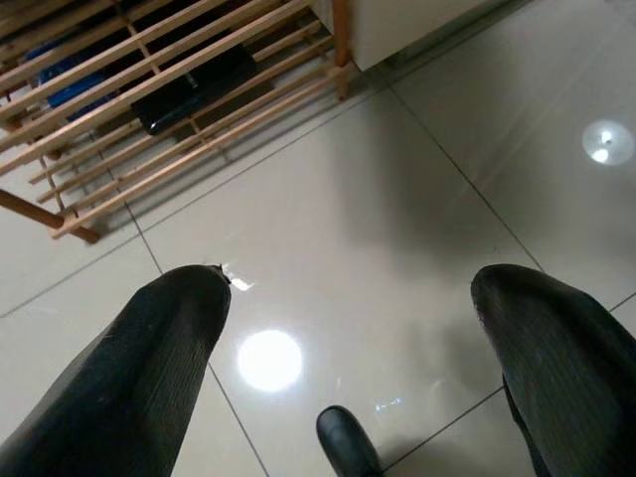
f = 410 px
the point at <138, 371> or the point at <478, 142> nearer camera = the point at <138, 371>
distance to the point at <126, 262> minus distance to the point at <169, 275> = 26.5 in
nearer item, the point at <326, 203> vs the point at <460, 393> = the point at <460, 393>
direct distance the point at <460, 393>–the point at <138, 371> = 26.5 in
direct distance the point at <478, 142>–the point at <126, 262> = 28.8 in
the point at <238, 73> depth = 28.1 in
Distance (the point at <169, 275>, the point at <238, 73>) = 27.8 in
